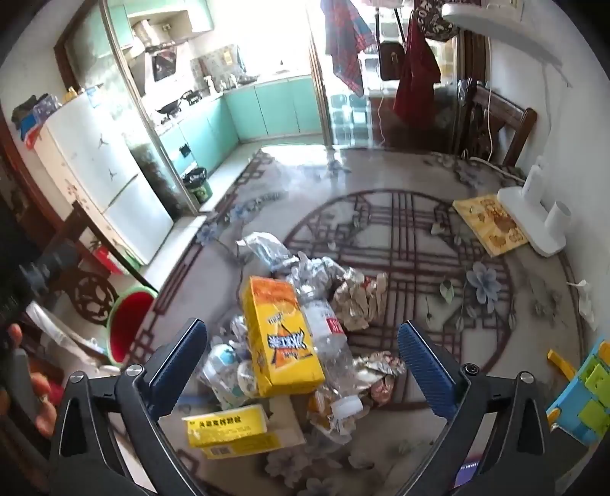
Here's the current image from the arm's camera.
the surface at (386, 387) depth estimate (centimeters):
21.2
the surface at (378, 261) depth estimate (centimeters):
37.2
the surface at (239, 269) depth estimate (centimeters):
42.1
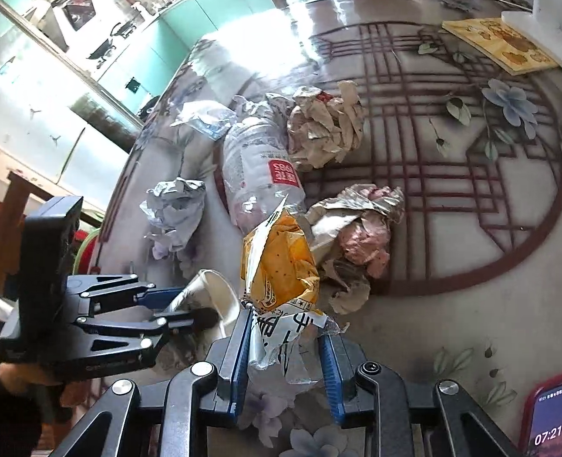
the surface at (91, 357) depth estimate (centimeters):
11.2
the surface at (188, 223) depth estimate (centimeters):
26.0
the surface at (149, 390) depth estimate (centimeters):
6.5
